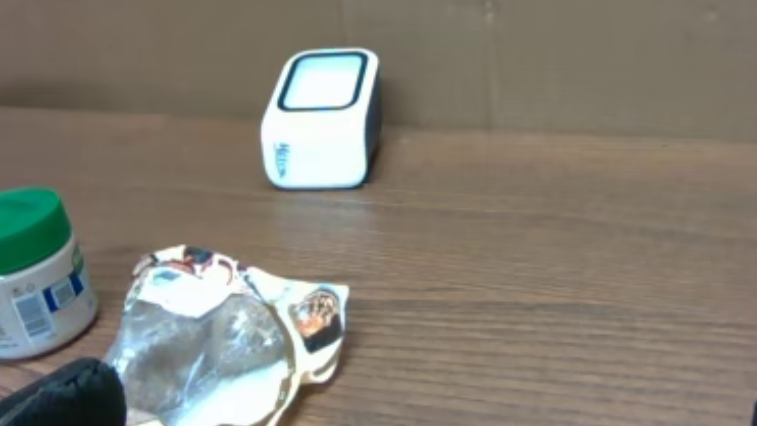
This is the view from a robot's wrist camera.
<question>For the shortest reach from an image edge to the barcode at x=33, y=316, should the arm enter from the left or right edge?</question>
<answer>Left</answer>
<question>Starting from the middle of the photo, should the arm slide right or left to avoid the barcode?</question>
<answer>Right</answer>
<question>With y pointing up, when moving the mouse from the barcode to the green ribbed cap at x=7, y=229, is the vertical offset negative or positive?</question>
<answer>Positive</answer>
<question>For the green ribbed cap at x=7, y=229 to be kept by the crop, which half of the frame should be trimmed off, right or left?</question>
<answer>Right</answer>
